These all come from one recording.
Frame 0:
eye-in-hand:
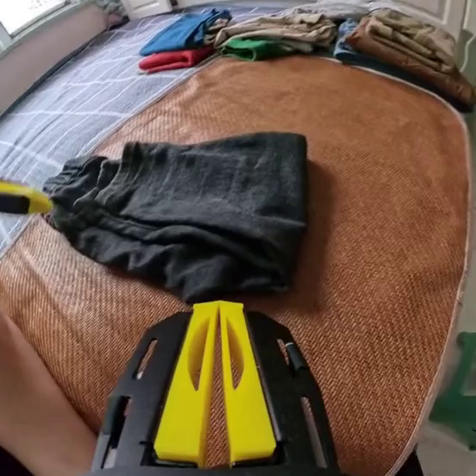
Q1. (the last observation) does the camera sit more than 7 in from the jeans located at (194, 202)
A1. Yes

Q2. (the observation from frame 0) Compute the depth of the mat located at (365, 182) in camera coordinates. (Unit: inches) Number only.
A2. 13.7

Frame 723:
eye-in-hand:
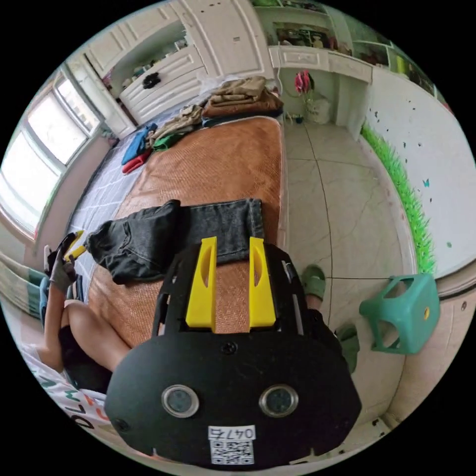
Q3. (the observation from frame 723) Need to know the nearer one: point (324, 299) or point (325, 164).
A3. point (324, 299)

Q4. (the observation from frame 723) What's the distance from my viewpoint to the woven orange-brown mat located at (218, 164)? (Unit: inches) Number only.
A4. 16.7

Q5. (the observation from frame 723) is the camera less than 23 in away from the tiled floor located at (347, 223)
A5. No

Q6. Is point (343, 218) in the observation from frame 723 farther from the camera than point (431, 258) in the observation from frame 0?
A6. Yes

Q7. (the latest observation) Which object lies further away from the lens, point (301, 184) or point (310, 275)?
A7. point (301, 184)

